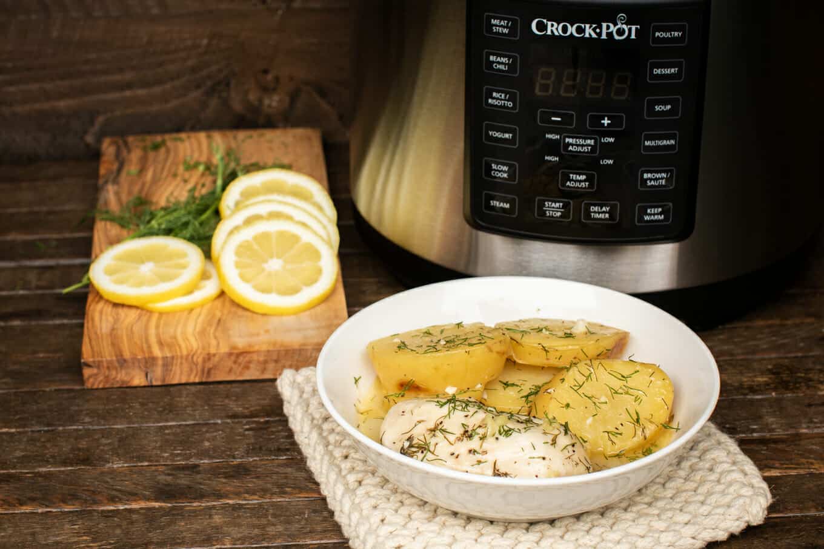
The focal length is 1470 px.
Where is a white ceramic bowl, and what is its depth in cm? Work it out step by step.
Location: (515, 306)
Opposite edges: (317, 382), (716, 391)
Apparent size = √((716 - 317)² + (391 - 382)²) = 399 px
Real size ≈ 18.4 cm
Depth = focal length · real size / apparent size = 1470 · 18.4 / 399 = 67.8 cm
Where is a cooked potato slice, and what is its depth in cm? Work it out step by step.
Location: (609, 403)
Opposite edges: (535, 402), (672, 407)
Apparent size = √((672 - 535)² + (407 - 402)²) = 137 px
Real size ≈ 6.0 cm
Depth = focal length · real size / apparent size = 1470 · 6.0 / 137 = 64.4 cm
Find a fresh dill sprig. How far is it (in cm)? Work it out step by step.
Location: (185, 210)
Opposite edges: (63, 292), (285, 164)
Apparent size = √((285 - 63)² + (292 - 164)²) = 256 px
Real size ≈ 15.5 cm
Depth = focal length · real size / apparent size = 1470 · 15.5 / 256 = 89.0 cm
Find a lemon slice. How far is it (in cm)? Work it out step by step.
Location: (274, 212)
Opposite edges: (219, 224), (334, 224)
Apparent size = 334 - 219 = 115 px
Real size ≈ 6.6 cm
Depth = focal length · real size / apparent size = 1470 · 6.6 / 115 = 84.4 cm
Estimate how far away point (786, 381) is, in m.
0.74
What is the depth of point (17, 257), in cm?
87.8
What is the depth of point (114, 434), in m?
0.71
